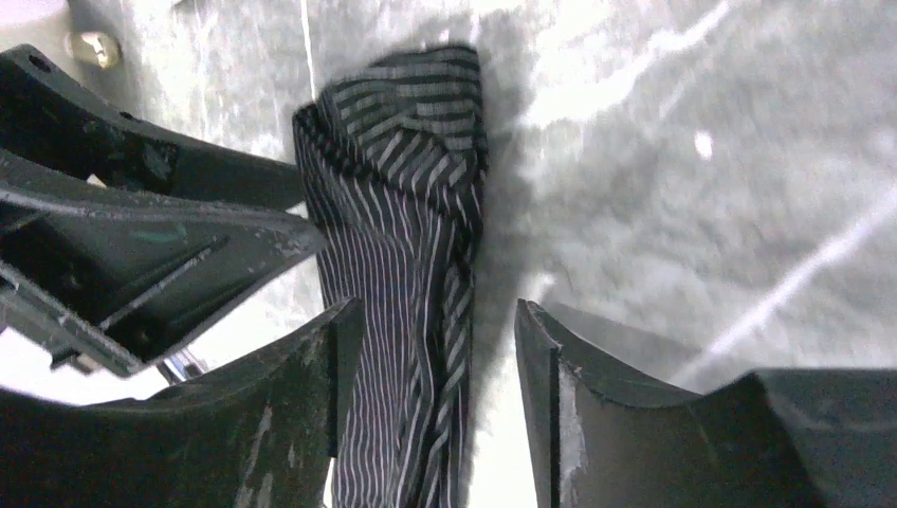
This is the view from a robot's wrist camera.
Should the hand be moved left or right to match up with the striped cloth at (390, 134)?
left
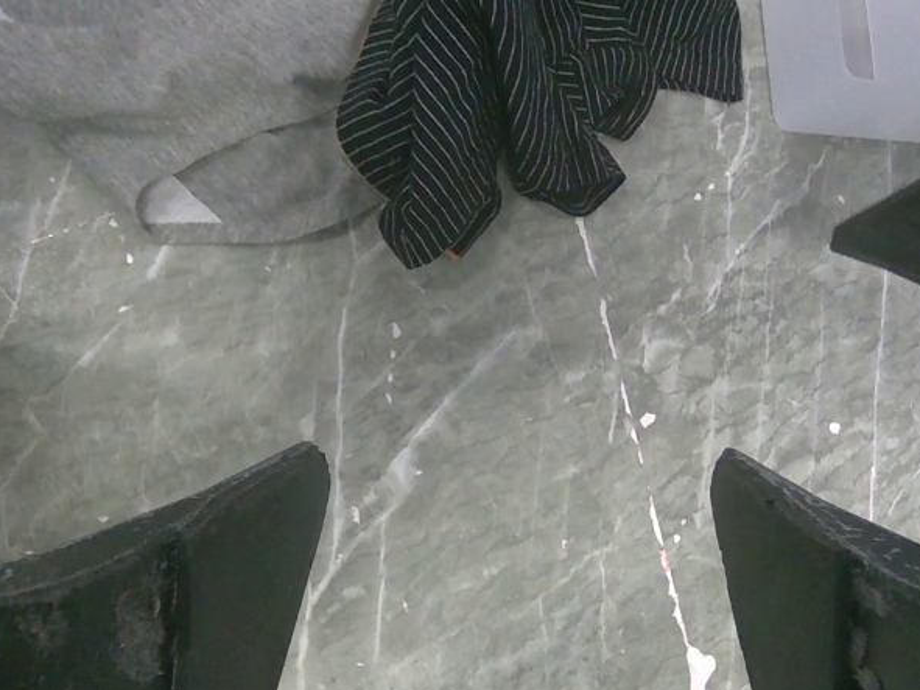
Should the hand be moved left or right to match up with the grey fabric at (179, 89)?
left
